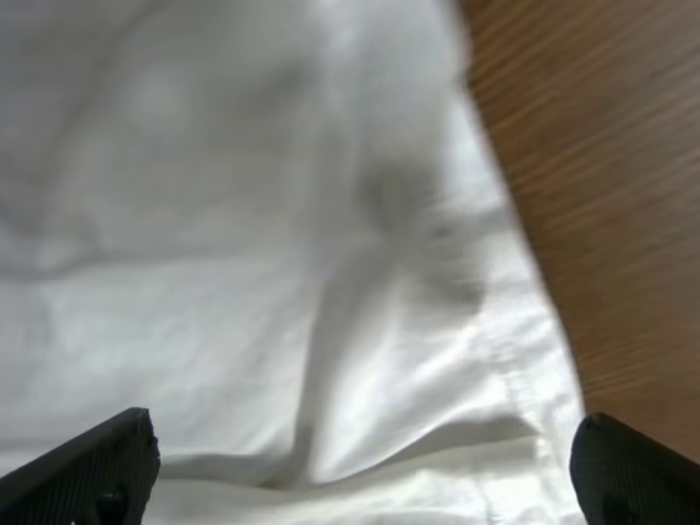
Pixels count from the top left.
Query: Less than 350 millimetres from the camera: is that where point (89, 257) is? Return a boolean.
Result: True
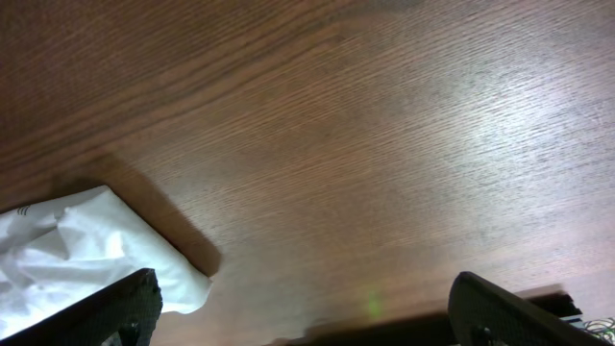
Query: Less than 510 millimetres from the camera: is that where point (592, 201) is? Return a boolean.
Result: True
